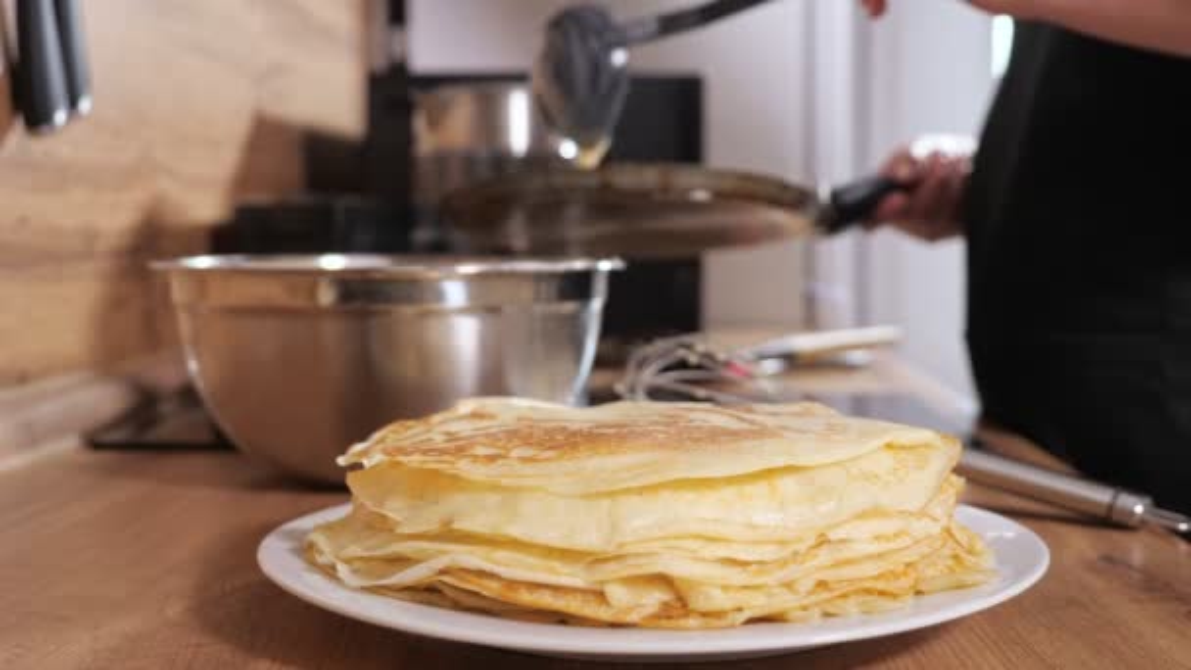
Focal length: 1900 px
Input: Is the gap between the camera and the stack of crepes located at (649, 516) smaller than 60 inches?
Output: yes
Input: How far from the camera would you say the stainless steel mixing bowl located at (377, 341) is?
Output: Looks like 35.6 inches.
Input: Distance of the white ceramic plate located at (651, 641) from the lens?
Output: It's 25.0 inches away.
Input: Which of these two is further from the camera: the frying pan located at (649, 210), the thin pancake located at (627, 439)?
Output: It would be the frying pan.
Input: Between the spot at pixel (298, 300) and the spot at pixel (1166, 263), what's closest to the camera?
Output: The spot at pixel (298, 300) is closer to the camera.
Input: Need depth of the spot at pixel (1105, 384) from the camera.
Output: It's 47.4 inches away.
